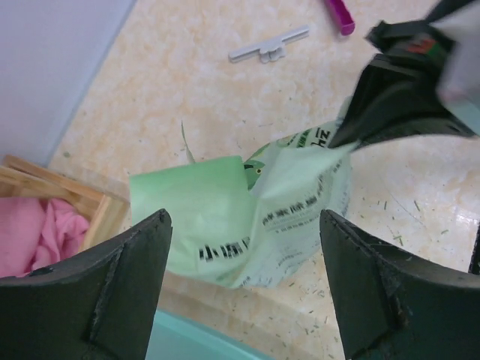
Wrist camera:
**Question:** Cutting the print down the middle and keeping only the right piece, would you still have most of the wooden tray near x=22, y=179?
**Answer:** No.

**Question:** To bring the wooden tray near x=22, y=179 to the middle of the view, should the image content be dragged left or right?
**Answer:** Right.

